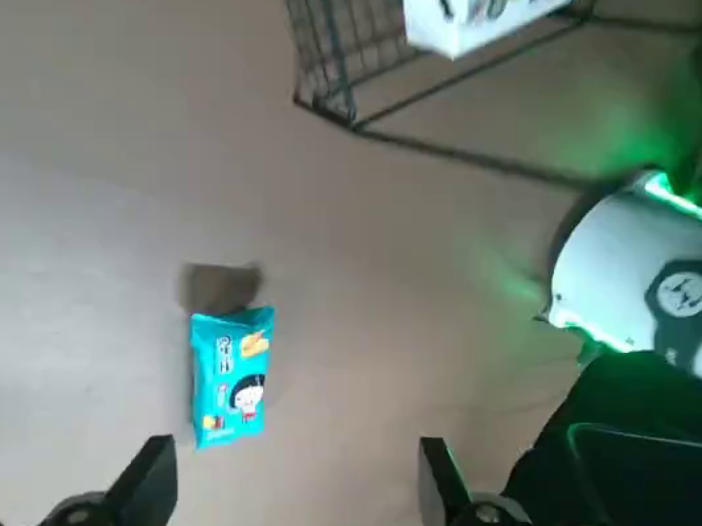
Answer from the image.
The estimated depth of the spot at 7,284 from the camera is 263 mm.
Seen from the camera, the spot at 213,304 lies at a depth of 339 mm.
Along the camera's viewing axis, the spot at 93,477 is 355 mm out.
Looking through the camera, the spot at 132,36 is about 240 mm away.
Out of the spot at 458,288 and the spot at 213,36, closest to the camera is the spot at 213,36.
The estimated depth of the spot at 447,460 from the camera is 127 mm.
